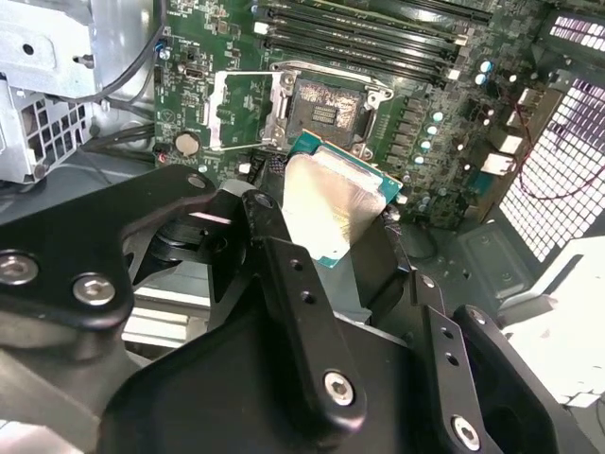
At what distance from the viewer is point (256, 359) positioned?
6.9 cm

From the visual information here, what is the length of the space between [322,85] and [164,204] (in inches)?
9.61

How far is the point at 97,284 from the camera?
0.062 metres

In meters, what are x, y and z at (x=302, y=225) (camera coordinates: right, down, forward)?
(0.001, 0.000, 0.153)

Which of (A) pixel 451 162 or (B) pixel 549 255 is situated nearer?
(B) pixel 549 255

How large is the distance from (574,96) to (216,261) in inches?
11.14

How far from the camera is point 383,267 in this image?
13.1 cm

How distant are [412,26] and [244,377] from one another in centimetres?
28.8

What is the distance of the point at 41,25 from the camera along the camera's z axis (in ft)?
0.687

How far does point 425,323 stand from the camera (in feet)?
0.305

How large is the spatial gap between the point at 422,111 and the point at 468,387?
27.8cm

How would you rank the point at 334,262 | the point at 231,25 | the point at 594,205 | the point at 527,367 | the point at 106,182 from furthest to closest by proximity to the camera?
the point at 106,182 > the point at 231,25 > the point at 594,205 > the point at 334,262 > the point at 527,367

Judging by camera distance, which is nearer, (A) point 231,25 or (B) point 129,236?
(B) point 129,236

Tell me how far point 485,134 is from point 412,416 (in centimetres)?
31.0

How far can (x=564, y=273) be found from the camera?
0.242 metres

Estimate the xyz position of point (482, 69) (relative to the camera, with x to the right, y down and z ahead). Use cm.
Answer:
(14.0, -12.0, 28.6)

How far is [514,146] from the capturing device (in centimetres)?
30.1

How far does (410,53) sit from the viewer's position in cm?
28.7

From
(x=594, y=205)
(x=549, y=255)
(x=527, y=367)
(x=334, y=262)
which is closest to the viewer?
(x=527, y=367)

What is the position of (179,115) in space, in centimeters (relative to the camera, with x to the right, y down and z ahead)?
(-10.5, -9.4, 32.2)

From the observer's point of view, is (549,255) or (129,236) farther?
(549,255)

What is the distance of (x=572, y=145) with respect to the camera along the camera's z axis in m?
0.255

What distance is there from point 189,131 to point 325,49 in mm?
135
